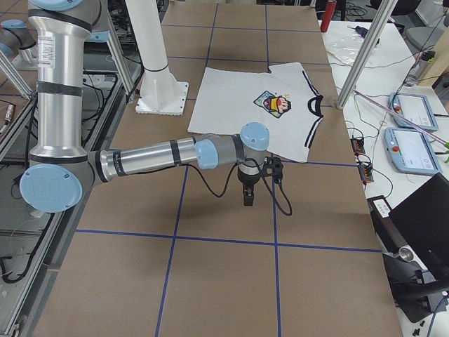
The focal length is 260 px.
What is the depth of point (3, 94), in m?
1.537
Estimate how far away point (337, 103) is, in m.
1.427
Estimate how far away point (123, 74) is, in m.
1.335
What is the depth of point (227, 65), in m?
1.679
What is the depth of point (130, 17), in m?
1.071
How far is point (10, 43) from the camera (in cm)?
152.1
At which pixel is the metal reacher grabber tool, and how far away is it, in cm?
(386, 108), 156.2 cm
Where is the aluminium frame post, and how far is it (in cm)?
(367, 50), 114.0 cm
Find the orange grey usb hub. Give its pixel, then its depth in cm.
(358, 145), 137.9 cm
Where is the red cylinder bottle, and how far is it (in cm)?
(329, 11), 198.2 cm
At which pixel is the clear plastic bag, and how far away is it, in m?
(346, 48), 1.971 m
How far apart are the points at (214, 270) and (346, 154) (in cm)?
82.8
